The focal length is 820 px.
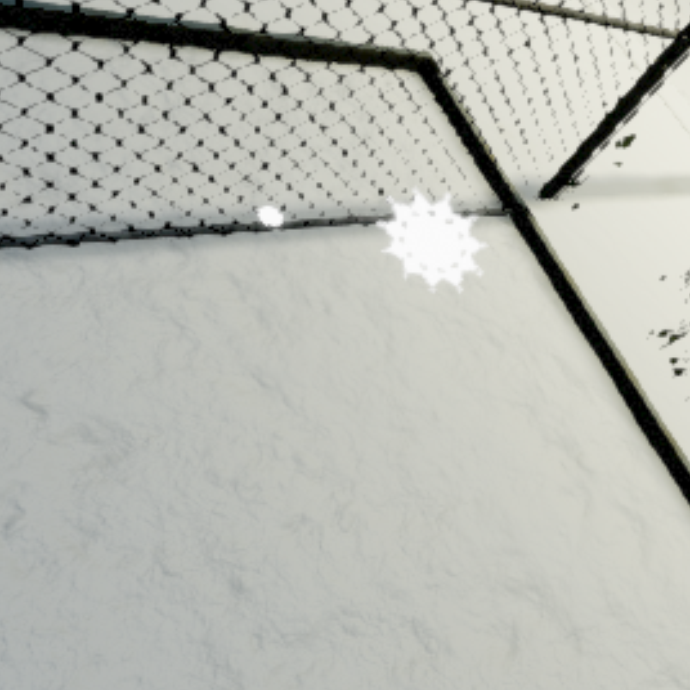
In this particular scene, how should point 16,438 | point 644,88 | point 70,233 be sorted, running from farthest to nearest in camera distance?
point 644,88 > point 70,233 > point 16,438

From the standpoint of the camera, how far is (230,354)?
11.1ft

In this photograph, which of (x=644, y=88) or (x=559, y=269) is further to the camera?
(x=559, y=269)

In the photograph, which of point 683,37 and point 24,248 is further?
point 683,37

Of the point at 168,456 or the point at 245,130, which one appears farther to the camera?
the point at 245,130

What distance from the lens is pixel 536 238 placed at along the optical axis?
14.9ft

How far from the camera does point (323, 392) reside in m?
3.46

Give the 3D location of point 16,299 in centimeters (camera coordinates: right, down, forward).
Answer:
(-110, -19, 311)

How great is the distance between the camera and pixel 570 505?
368cm

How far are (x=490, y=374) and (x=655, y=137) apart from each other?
310 centimetres

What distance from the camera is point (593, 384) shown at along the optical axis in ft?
13.8

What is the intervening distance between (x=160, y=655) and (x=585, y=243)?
3109mm

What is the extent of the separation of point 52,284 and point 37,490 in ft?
2.56

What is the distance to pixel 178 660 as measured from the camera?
8.91ft

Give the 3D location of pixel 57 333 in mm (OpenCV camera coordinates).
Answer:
(-963, -70, 3113)

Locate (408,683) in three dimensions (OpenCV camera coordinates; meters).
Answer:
(0.24, 1.11, 2.96)

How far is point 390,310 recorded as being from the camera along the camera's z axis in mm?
3868

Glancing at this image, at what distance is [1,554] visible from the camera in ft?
8.80

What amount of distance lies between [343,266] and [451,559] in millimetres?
1393

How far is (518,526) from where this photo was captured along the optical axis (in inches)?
138

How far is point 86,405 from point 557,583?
194cm

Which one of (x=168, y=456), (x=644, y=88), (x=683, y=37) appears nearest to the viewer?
(x=168, y=456)

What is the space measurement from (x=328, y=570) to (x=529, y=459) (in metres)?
1.13
